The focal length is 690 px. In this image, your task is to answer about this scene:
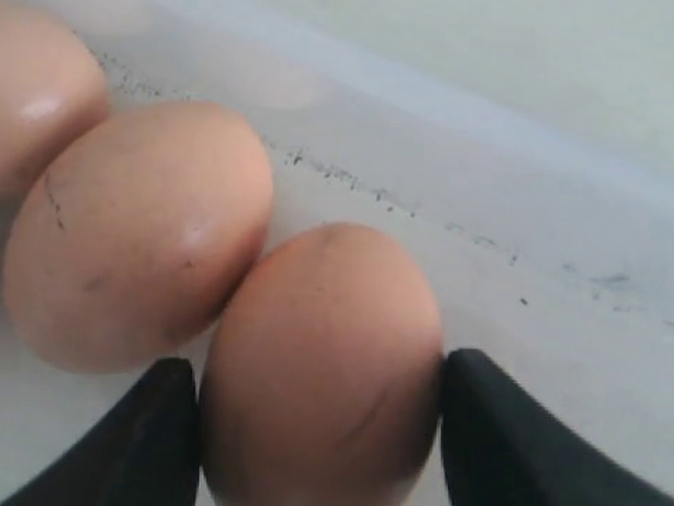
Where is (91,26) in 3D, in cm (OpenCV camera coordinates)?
(-6.1, -5.6, 16.8)

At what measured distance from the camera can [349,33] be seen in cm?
16.6

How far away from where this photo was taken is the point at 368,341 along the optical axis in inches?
4.13

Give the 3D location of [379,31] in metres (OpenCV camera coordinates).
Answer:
(0.010, -0.053, 0.166)

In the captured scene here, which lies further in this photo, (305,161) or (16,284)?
(305,161)

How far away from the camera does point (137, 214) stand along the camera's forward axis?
0.386 feet

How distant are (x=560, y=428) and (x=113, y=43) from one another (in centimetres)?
13.3

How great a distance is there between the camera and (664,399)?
151 mm

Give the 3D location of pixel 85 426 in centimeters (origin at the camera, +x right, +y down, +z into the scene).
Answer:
(-5.6, 3.8, 15.6)

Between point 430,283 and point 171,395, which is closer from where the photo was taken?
point 171,395

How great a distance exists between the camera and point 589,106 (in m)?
0.161

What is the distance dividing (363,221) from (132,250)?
2.30 inches

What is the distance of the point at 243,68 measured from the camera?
16.5cm

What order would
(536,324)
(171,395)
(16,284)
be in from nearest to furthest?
(171,395) → (16,284) → (536,324)

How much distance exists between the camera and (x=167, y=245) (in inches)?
4.64

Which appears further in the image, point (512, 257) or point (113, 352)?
point (512, 257)

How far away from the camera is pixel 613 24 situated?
16.3cm

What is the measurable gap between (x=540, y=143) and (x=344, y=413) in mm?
88

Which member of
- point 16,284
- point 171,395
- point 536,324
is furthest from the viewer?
point 536,324

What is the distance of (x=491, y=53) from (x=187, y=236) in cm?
8.9

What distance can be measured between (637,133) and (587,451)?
9.6 centimetres

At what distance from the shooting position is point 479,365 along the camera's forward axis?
11.1cm

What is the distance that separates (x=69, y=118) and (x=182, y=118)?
0.074 feet
